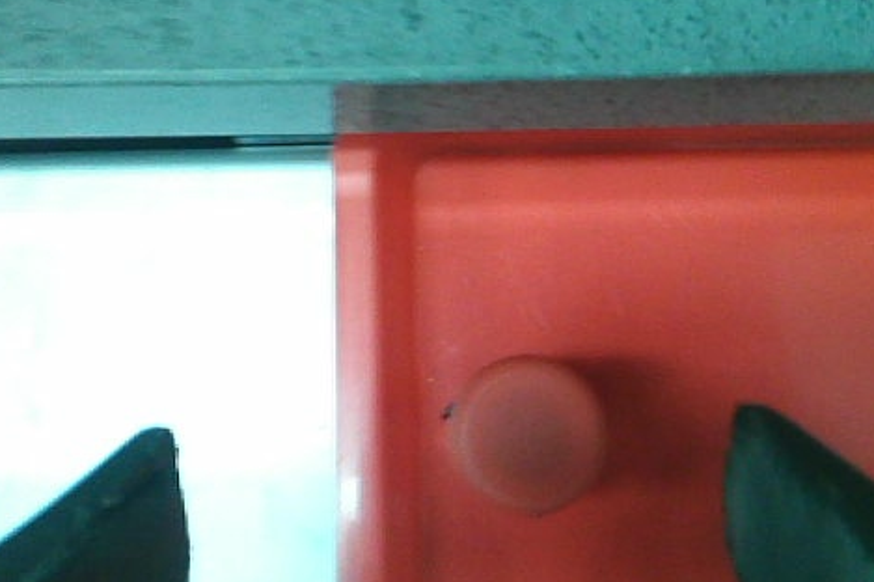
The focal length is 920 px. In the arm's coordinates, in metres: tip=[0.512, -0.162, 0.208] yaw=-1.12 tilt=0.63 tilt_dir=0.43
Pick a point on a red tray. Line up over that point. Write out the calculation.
Red tray: at (373, 374)
Going straight down, the gripper lands at: (460, 492)
Gap right in the picture ≈ -0.024 m
Gap up in the picture ≈ 0.033 m
Picture right, in the arm's axes = (cos(yaw), sin(yaw)) = (cos(-1.12), sin(-1.12)) = (0.436, -0.900)
Picture up, in the arm's axes = (-sin(yaw), cos(yaw)) = (0.900, 0.436)
Move = gap right × picture right + gap up × picture up = -0.024 × (0.436, -0.900) + 0.033 × (0.900, 0.436) = (0.019, 0.036) m
New position = tip + move = (0.512, -0.162) + (0.019, 0.036) = (0.531, -0.126) m
Length of the move = √(0.019² + 0.036²) = 0.041 m
Lined up to begin with (within 0.02 m)? 0.041 ≥ 0.02, so no
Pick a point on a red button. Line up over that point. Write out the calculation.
Red button: at (532, 433)
Going straight down, the gripper lands at: (460, 492)
Gap right in the picture ≈ 0.016 m
Gap up in the picture ≈ 0.013 m
Picture right, in the arm's axes = (cos(yaw), sin(yaw)) = (cos(-1.12), sin(-1.12)) = (0.436, -0.900)
Picture up, in the arm's axes = (-sin(yaw), cos(yaw)) = (0.900, 0.436)
Move = gap right × picture right + gap up × picture up = 0.016 × (0.436, -0.900) + 0.013 × (0.900, 0.436) = (0.019, -0.009) m
New position = tip + move = (0.512, -0.162) + (0.019, -0.009) = (0.531, -0.171) m
Length of the move = √(0.019² + (-0.009)²) = 0.021 m
Lined up to begin with (within 0.02 m)? 0.021 ≥ 0.02, so no
